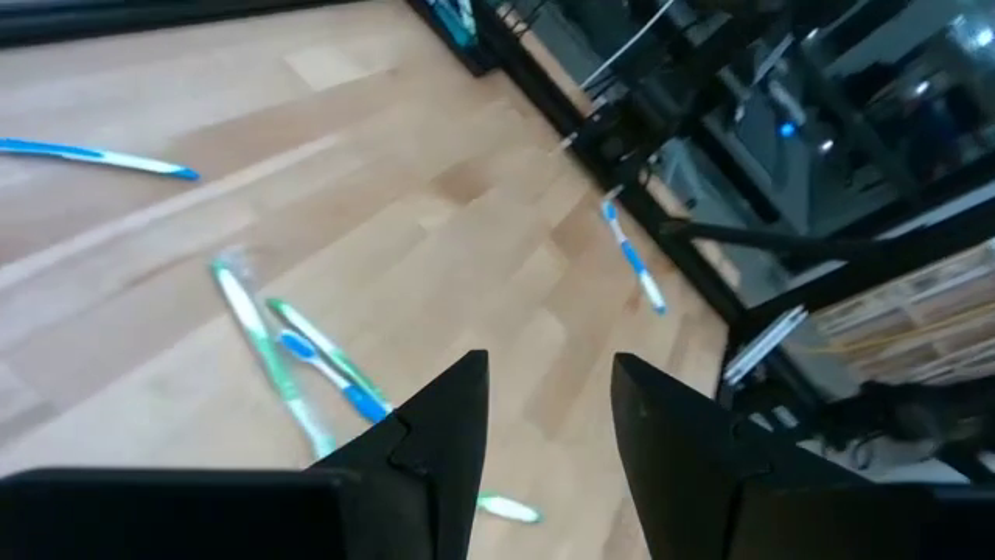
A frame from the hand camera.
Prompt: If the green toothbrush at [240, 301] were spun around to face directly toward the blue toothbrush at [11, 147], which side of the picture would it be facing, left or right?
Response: left

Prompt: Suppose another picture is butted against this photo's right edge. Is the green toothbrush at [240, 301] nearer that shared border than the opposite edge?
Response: no

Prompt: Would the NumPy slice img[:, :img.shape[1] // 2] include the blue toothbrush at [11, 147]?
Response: yes

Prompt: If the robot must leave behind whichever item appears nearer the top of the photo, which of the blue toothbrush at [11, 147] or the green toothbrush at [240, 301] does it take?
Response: the green toothbrush

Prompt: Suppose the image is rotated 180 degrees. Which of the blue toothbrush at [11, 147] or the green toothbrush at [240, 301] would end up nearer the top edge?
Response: the green toothbrush

